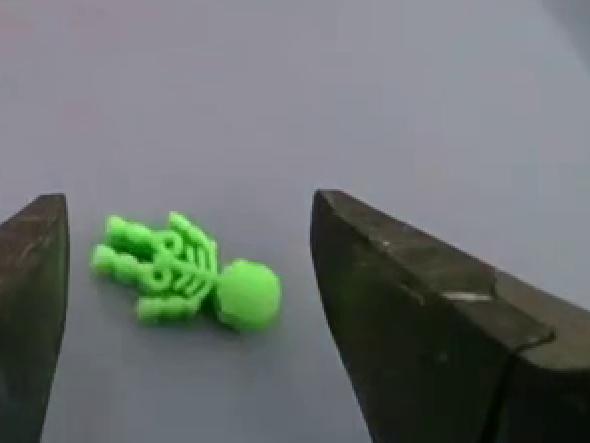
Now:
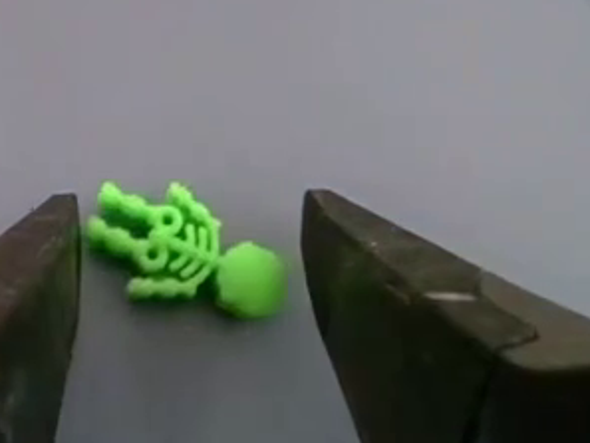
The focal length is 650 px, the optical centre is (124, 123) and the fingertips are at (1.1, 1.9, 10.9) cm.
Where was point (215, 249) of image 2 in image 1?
[213, 268]
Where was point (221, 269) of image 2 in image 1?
[220, 285]
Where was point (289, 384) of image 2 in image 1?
[287, 392]
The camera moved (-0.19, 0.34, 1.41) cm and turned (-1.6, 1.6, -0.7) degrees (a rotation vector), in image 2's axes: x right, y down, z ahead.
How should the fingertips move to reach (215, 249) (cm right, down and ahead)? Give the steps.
In image 1: (213, 268)
Lens distortion: small, but the parallax is too slight for a reliable depth
Depth ≈ 10.9 cm
Right of the camera = (x − centre x) × depth / focal length = (215 − 124) × 10.9 / 650 = 1.5 cm
Down from the camera = (y − centre y) × depth / focal length = (249 − 123) × 10.9 / 650 = 2.1 cm
From the fingertips = (right, down, depth) − fingertips = (1.5, 2.1, 10.9) − (1.1, 1.9, 10.9) = (0.4, 0.2, 0.0) cm
Between the fingers? yes
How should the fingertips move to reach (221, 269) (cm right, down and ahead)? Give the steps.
In image 1: (220, 285)
Lens distortion: small
Without the rotation = (220, 285) rotated by (1.6, -1.6, 0.7) degrees = (199, 266)
Disparity in x = 199 − 221 = -22 px
Pixels from centre = 199 − 124 = 75 px
Depth = (focal length × move right − pixels from centre × move ahead) / disparity = (650 × (-0.19) − 75 × 1.41) / (-22) = (-123.5 − 105.75) / (-22) = -229.25 / (-22) = 10.4 cm
Right of the camera = (x − centre x) × depth / focal length = (221 − 124) × 10.4 / 650 = 1.6 cm
Down from the camera = (y − centre y) × depth / focal length = (269 − 123) × 10.4 / 650 = 2.3 cm
From the fingertips = (right, down, depth) − fingertips = (1.6, 2.3, 10.4) − (1.1, 1.9, 10.9) = (0.5, 0.4, -0.5) cm
Between the fingers? yes
